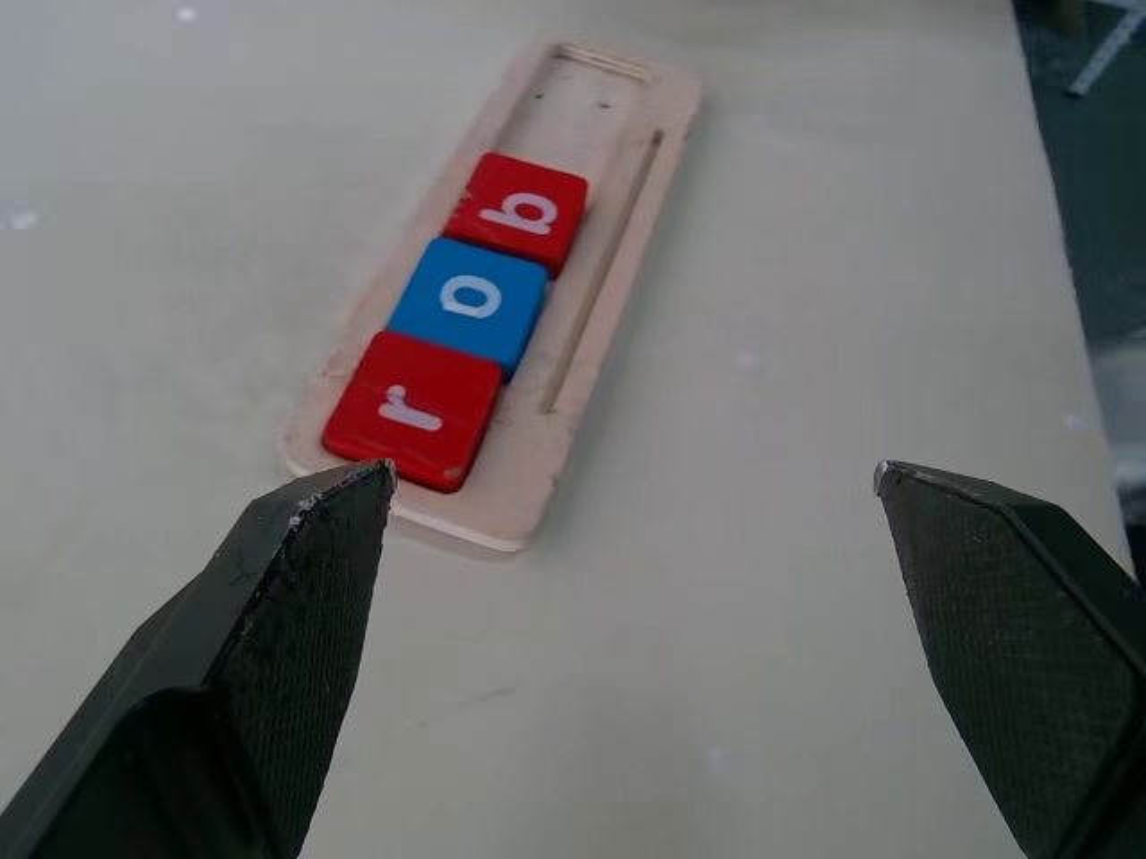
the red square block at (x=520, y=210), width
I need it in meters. roughly 0.031 m
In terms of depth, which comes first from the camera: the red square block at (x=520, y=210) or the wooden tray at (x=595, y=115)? the red square block
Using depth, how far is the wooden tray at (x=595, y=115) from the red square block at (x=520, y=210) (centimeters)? Looks like 5.4 cm.
